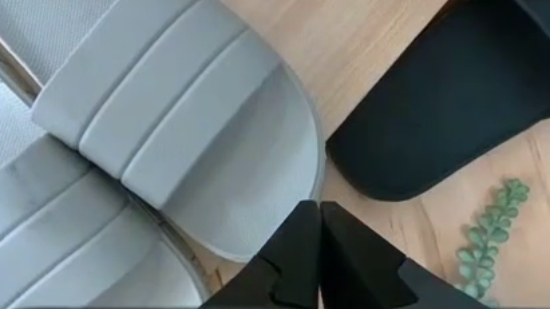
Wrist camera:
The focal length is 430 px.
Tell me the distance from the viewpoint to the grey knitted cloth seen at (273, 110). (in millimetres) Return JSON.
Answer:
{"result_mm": null}
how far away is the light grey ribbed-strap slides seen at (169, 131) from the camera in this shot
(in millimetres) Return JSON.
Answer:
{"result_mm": 197}
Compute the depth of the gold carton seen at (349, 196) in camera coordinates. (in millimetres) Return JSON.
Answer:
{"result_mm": null}
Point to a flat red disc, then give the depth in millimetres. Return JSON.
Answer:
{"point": null, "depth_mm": null}
